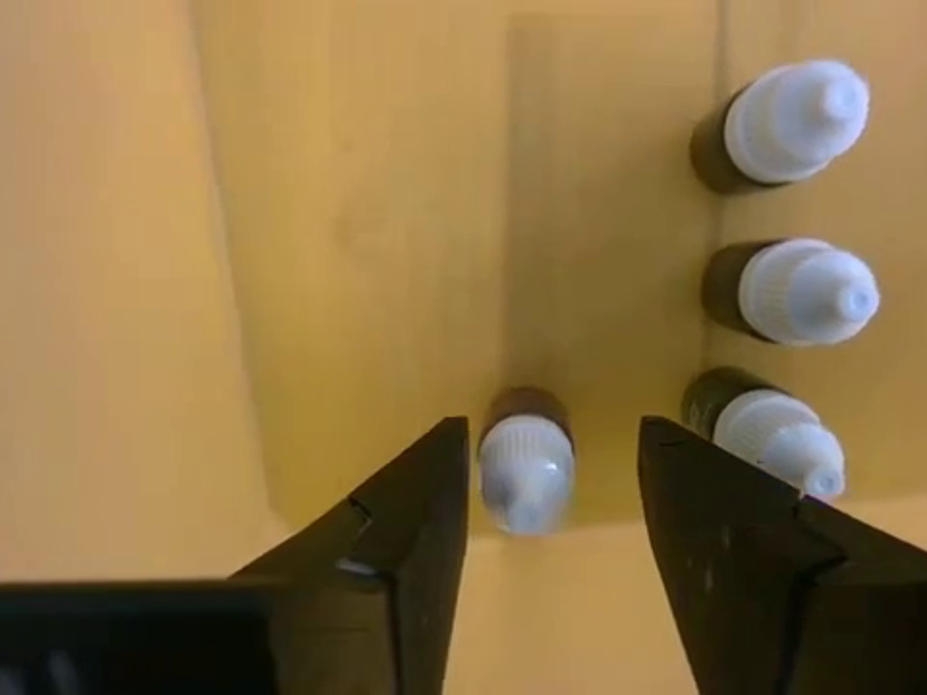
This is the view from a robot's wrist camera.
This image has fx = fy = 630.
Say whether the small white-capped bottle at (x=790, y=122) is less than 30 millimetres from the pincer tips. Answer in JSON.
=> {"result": false}
